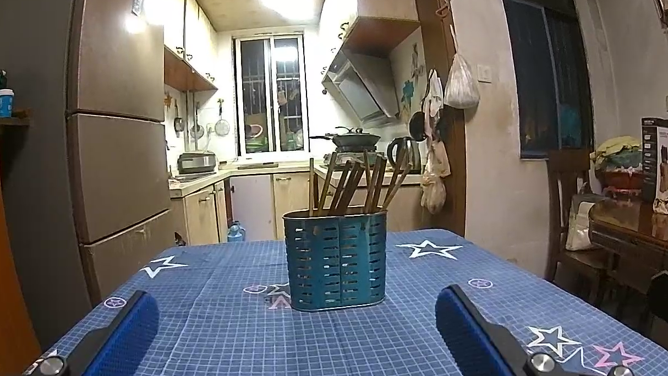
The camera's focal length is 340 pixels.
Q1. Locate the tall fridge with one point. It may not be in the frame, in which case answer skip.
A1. <109, 121>

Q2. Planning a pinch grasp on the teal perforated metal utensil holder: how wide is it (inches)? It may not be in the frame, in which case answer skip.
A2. 5.7 inches.

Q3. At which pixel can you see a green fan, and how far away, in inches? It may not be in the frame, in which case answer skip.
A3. skip

